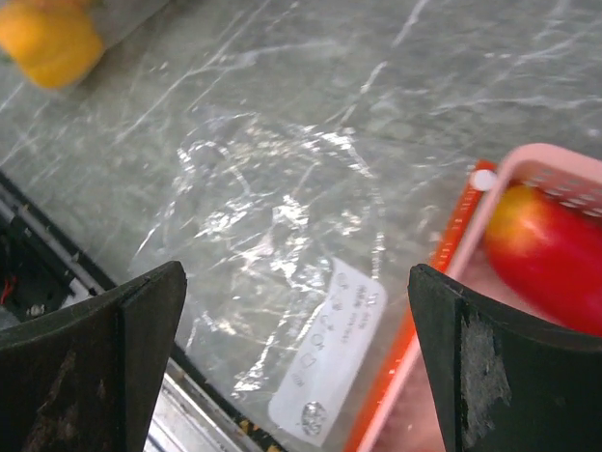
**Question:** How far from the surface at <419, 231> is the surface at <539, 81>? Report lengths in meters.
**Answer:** Roughly 0.141m.

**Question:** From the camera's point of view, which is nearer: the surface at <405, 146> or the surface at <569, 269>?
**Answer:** Pretty sure it's the surface at <569, 269>.

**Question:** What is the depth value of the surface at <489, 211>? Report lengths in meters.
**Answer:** About 0.219m from the camera.

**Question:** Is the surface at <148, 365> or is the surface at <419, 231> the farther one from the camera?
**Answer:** The surface at <419, 231> is further away.

